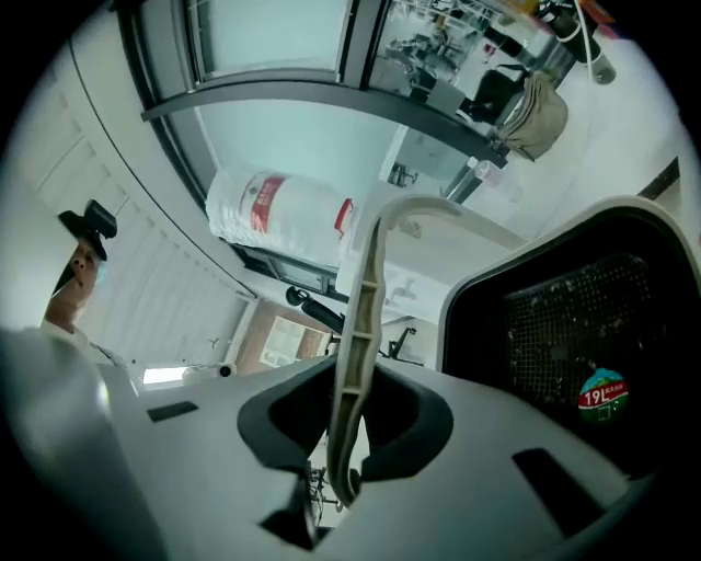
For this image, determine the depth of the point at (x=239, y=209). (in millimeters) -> Around 402 millimeters
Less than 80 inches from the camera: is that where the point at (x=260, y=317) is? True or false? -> False
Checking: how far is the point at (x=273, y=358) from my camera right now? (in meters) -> Around 2.942 meters
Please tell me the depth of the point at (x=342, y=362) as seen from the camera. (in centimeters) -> Around 8.9 centimeters
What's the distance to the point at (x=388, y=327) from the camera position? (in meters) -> Around 2.158 meters
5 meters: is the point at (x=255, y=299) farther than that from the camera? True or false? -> False
